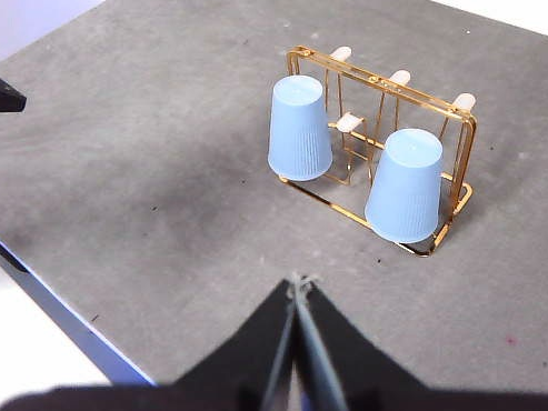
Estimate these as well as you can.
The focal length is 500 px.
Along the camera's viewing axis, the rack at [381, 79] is fifty centimetres out.
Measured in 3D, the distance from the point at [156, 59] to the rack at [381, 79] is forty-eight centimetres.
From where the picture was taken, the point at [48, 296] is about sixty centimetres away.
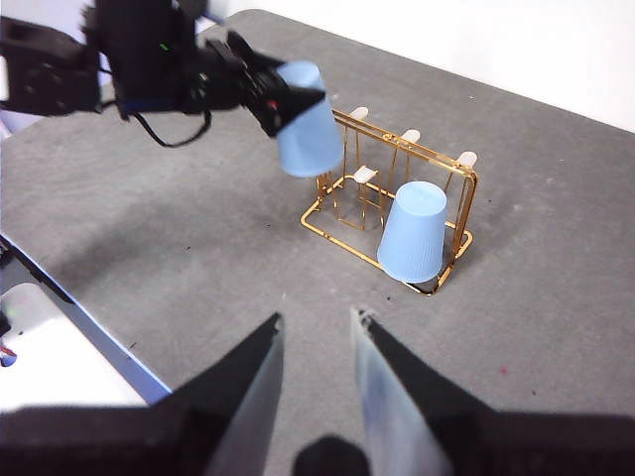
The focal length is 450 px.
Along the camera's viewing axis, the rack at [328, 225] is sixty-six centimetres out.
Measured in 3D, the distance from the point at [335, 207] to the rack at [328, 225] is three centimetres.
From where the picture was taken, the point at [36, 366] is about fifty-four centimetres away.
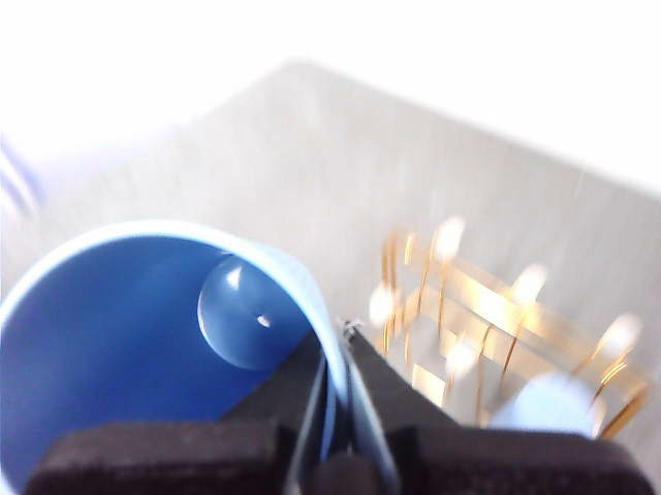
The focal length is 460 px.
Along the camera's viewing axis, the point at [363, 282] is fifty-nine centimetres out.
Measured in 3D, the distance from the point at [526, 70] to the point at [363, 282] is forty-one centimetres.
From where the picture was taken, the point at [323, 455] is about ten centimetres away.
